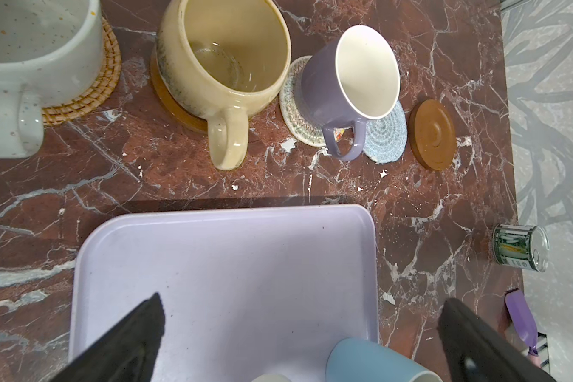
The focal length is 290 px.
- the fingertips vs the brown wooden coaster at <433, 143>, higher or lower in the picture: lower
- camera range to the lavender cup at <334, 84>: 26 cm
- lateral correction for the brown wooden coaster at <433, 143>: right
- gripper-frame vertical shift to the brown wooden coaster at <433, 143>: 11 cm down
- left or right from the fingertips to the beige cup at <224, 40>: left
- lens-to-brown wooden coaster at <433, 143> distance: 47 cm
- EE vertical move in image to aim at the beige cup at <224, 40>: up
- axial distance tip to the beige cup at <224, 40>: 23 cm
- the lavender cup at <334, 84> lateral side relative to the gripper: right
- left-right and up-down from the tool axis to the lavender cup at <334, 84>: 3 cm right; 2 cm up
